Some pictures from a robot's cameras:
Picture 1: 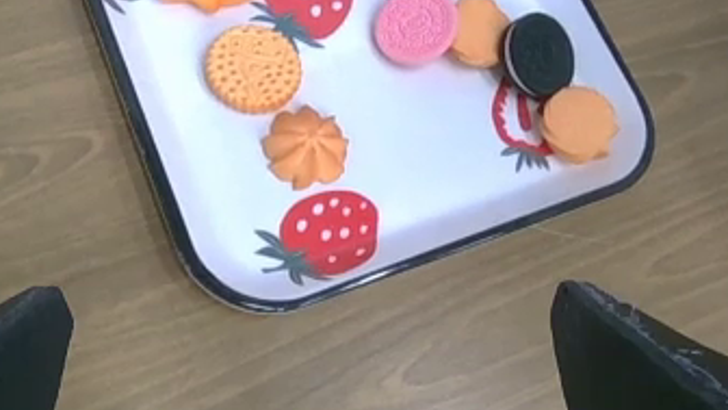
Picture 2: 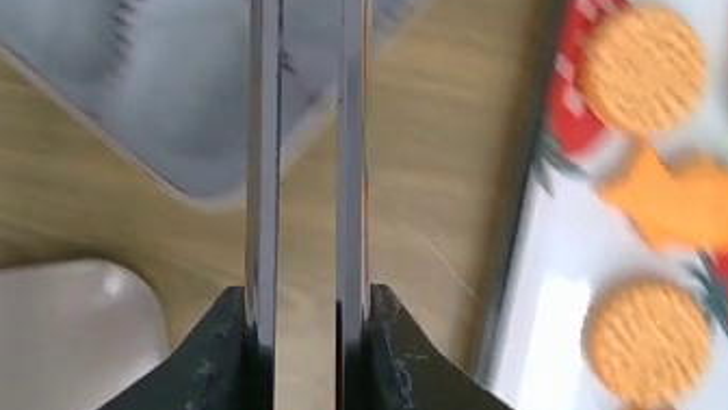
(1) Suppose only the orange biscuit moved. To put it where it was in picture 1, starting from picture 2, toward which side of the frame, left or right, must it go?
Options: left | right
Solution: left
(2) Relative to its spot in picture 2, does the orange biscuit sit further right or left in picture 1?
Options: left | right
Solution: left
